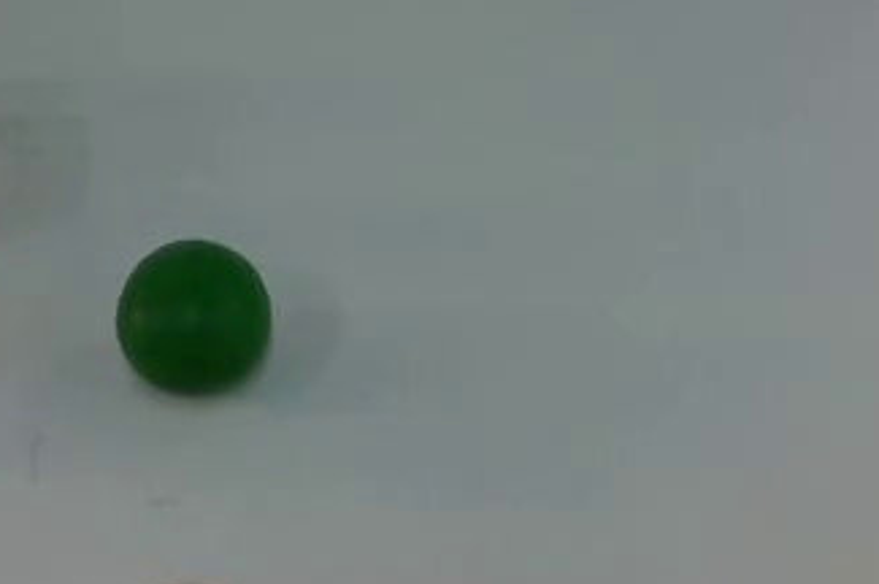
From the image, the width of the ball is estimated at 43 mm.
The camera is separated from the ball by 448 mm.
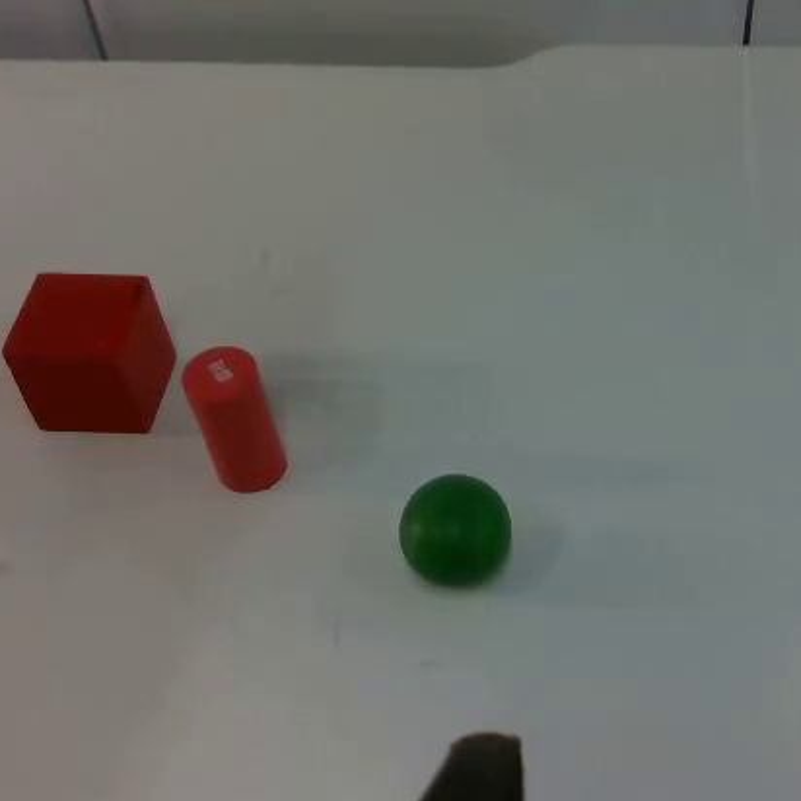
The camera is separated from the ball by 444 mm.
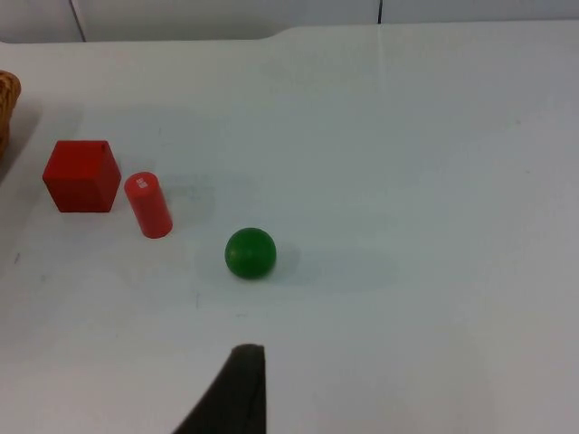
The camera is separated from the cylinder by 470 mm.
